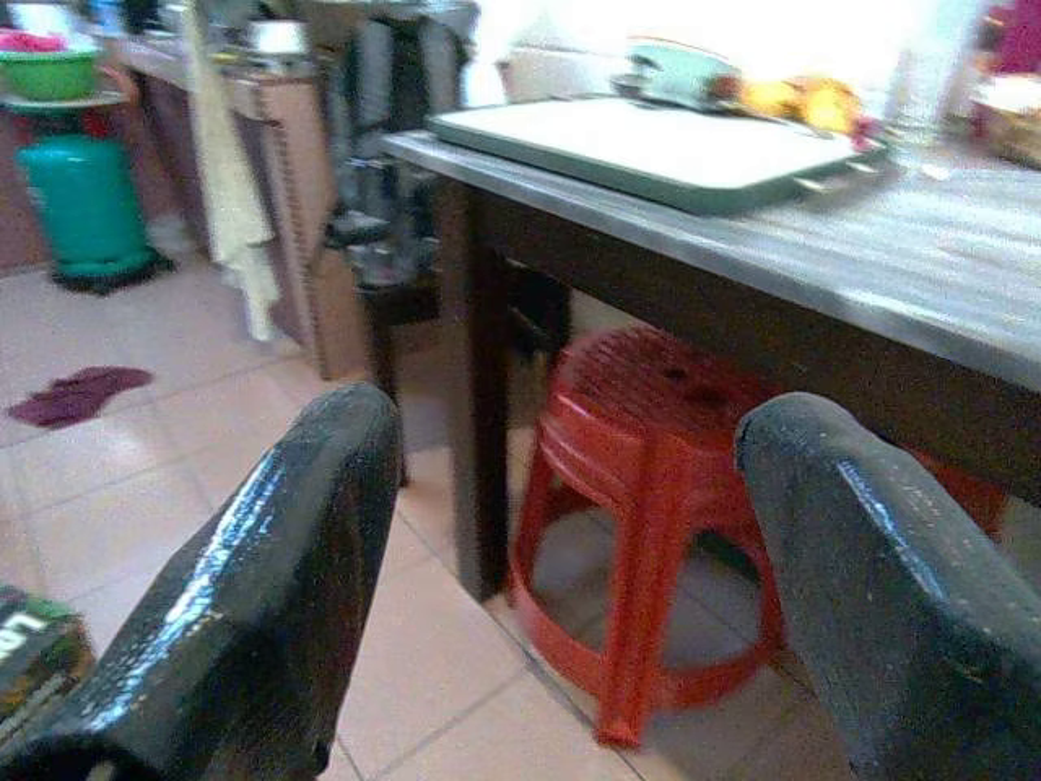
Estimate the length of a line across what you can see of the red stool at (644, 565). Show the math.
Real size ≈ 44.8 cm
Edges: (631, 329), (652, 706)
Size in pixels = √((652 − 631)² + (706 − 329)²) = 378 px
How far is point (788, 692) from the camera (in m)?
0.892
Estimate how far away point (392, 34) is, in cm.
113.1
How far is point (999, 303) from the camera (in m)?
0.320
